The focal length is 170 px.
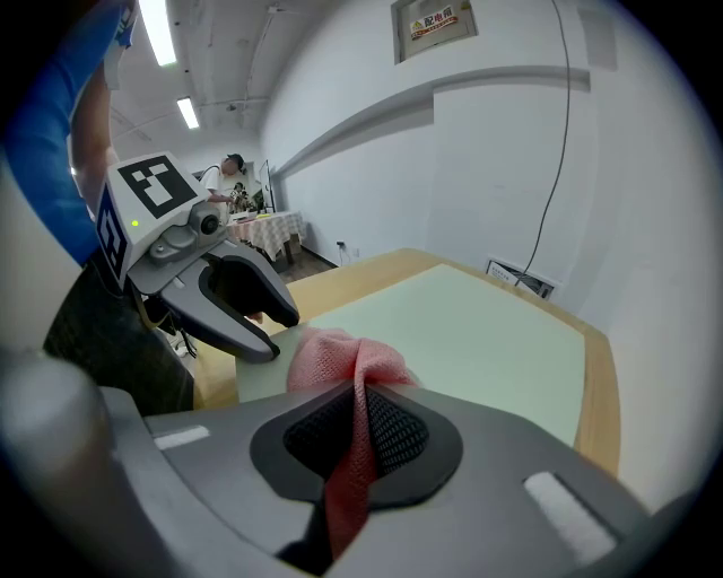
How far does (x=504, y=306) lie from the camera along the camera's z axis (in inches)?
6.94

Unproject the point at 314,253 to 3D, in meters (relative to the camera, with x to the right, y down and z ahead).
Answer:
(-0.732, -0.633, 2.606)

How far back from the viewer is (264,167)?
107.03 inches

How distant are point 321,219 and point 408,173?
139.1 cm

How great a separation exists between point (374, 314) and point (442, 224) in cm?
79.2

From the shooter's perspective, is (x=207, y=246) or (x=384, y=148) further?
(x=384, y=148)

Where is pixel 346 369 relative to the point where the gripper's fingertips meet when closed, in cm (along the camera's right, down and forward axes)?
(-0.3, -0.1, 0.4)

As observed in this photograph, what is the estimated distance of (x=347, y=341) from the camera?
122mm

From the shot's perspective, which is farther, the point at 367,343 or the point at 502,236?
the point at 502,236

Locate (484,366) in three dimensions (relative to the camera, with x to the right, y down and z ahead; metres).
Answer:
(0.100, 0.059, 0.115)

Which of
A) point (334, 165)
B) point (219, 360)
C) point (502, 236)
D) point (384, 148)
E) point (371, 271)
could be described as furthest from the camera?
point (334, 165)

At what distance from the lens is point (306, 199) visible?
2.182 m

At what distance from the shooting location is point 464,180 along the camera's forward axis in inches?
23.25

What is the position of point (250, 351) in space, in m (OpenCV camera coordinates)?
(-0.083, 0.043, 0.111)

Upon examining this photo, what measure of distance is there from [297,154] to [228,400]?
252.3 cm

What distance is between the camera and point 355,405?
3.76 inches

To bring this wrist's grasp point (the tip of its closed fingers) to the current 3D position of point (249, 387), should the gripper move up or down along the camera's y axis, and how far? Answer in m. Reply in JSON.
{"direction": "down", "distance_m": 0.019}

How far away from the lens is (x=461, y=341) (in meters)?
0.140

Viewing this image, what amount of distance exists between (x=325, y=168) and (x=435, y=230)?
148.2cm

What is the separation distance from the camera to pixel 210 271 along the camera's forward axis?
0.377ft

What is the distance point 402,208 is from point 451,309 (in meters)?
1.063

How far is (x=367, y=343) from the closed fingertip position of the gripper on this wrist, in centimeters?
2.4

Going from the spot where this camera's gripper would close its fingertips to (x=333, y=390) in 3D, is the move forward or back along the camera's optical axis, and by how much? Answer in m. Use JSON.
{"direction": "back", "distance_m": 0.019}

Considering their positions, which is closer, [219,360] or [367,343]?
[367,343]

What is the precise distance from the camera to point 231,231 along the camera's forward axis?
65.35 inches

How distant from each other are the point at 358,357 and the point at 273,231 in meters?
2.126

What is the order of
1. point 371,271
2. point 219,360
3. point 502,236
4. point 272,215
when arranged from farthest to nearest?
point 272,215
point 502,236
point 371,271
point 219,360
